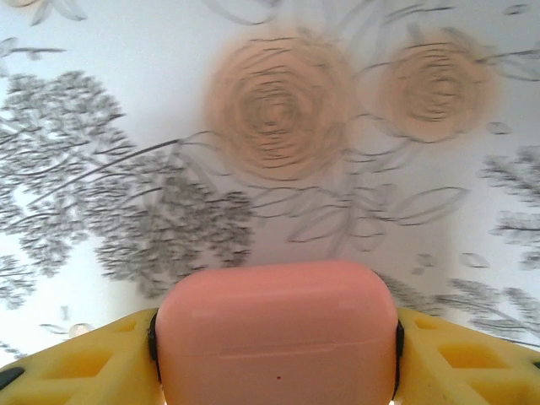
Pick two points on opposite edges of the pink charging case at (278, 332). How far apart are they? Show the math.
Actual span: about 5.5 cm
Opposite edges: (156, 332), (395, 332)
Span in the image = 395 - 156 = 239 px
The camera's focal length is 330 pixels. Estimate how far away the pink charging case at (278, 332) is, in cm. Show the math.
Depth = focal length * actual span / span in the image = 330 * 5.5 / 239 = 7.6 cm
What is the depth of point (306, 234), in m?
0.094
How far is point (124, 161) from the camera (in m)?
0.094
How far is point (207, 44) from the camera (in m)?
0.089
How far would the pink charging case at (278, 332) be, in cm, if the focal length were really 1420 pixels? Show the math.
Depth = focal length * actual span / span in the image = 1420 * 5.5 / 239 = 32.7 cm
